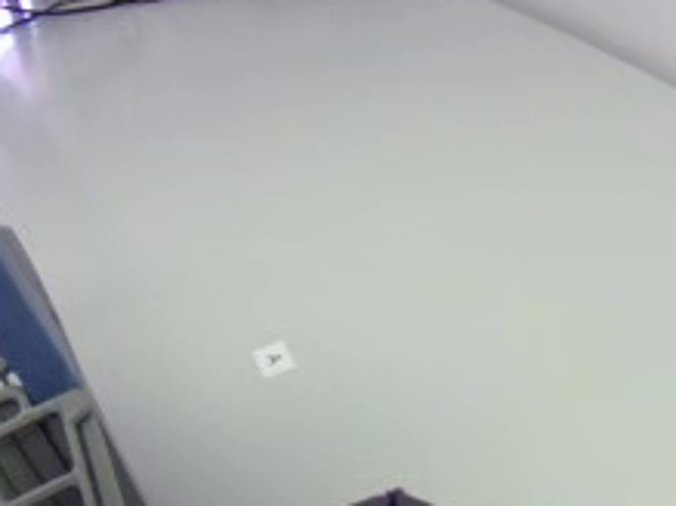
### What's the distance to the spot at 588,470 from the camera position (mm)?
238 mm

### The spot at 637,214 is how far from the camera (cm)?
36.4 cm

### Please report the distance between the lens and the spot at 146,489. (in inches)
10.0 in

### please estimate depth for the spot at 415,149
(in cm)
44.4 cm

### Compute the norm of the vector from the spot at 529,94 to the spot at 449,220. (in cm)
17.9 cm

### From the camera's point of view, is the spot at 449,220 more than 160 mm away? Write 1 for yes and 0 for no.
1

